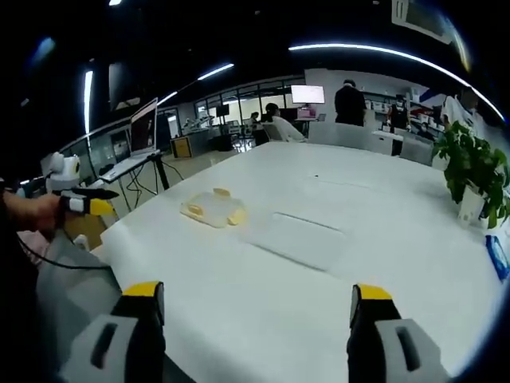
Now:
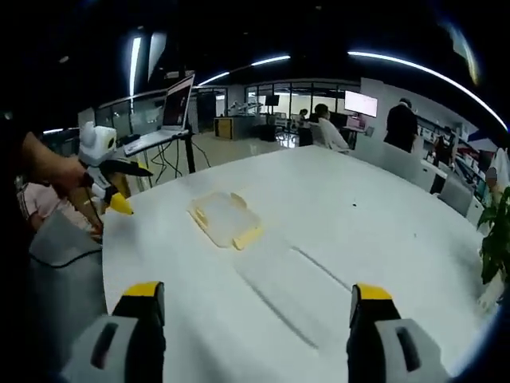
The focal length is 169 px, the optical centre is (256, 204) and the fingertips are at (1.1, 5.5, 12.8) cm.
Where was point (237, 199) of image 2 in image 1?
[220, 192]
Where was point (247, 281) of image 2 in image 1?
[250, 243]
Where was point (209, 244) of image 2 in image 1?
[208, 228]
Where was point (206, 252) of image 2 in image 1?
[207, 235]
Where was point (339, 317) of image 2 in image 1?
[336, 249]
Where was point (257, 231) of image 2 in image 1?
[244, 210]
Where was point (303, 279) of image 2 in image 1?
[295, 231]
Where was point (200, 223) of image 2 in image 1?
[195, 216]
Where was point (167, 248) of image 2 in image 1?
[173, 242]
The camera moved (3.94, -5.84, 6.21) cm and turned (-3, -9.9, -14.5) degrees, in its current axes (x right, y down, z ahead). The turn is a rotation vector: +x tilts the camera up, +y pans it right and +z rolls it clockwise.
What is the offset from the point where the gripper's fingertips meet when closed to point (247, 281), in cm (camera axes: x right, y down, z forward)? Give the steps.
Match in image 1: (250, 243)
Lens distortion: too large to triangulate
Depth by eye: about 23.3 cm
Right of the camera: about -1.4 cm
Down from the camera: about 11.4 cm
From the fingertips = (right, down, depth) - fingertips = (-1.4, 11.4, 23.3) - (1.1, 5.5, 12.8) = (-2.5, 5.9, 10.5) cm
Would closing now pinch that exact spot? no
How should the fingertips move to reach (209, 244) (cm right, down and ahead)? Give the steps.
Match in image 1: (208, 228)
Lens distortion: small
With the camera's turn undone = (208, 228) rotated by (3, 9.9, 14.5) degrees = (235, 210)
Parallax in y = 210 - 244 = -34 px
Pixels from centre = 210 - 204 = 6 px
Depth = (focal length * move down - pixels from centre * move ahead) / parallax = (169 * (-5.84) - 6 * 6.21) / (-34) = (-986.96 - 37.26) / (-34) = -1024.22 / (-34) = 30.1 cm
Right of the camera: about -8.7 cm
Down from the camera: about 7.4 cm
From the fingertips = (right, down, depth) - fingertips = (-8.7, 7.4, 30.1) - (1.1, 5.5, 12.8) = (-9.8, 1.9, 17.3) cm
Would closing now pinch that exact spot? no
